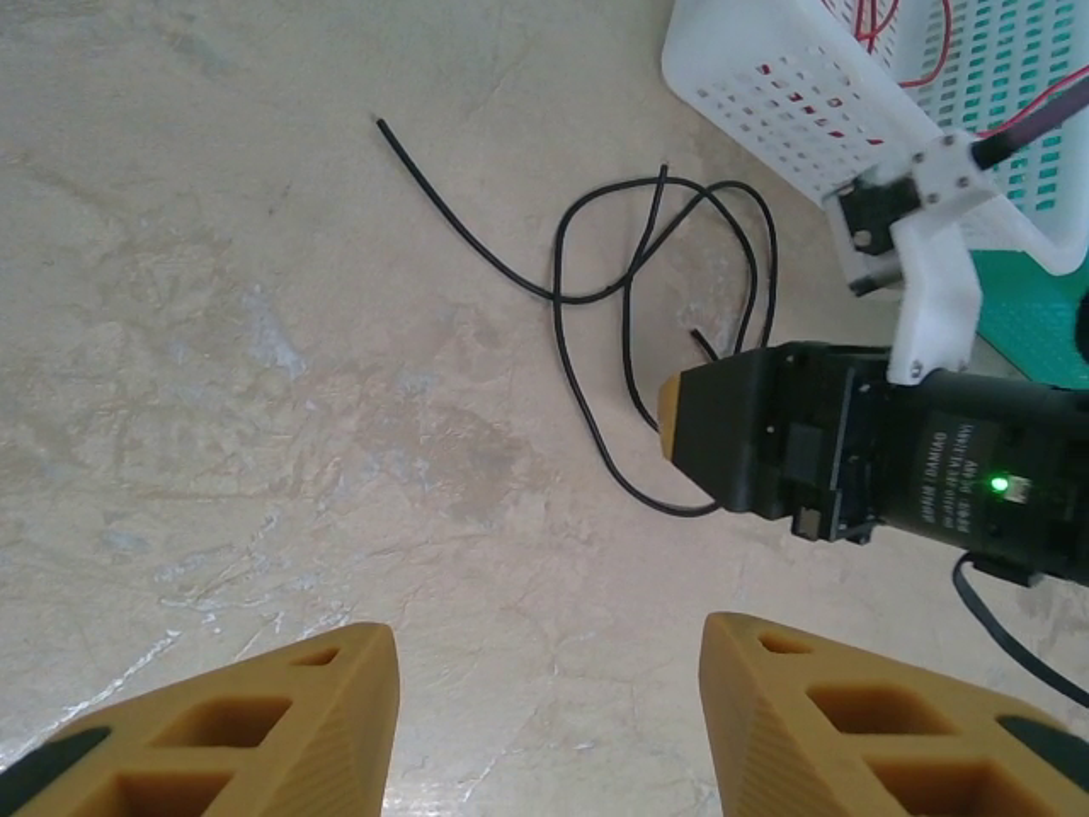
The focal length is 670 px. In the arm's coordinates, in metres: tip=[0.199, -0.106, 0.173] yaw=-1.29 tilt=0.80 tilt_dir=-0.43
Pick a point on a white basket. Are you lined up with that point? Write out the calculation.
White basket: pixel (800, 84)
Going straight down, the gripper lands at: (282, 549)
Offset right in the picture ~ 0.183 m
Offset up in the picture ~ 0.193 m
Picture right, in the arm's axes = (cos(yaw), sin(yaw)) = (cos(-1.29), sin(-1.29)) = (0.277, -0.961)
Picture up, in the arm's axes = (-sin(yaw), cos(yaw)) = (0.961, 0.277)
Move = offset right * picture right + offset up * picture up = 0.183 * (0.277, -0.961) + 0.193 * (0.961, 0.277) = (0.236, -0.122) m
Goal = tip + move = (0.199, -0.106) + (0.236, -0.122) = (0.435, -0.228) m
Length of the move = sqrt(0.236**2 + (-0.122)**2) = 0.266 m
Lined up (within 0.02 m)? 0.266 >= 0.02, so no
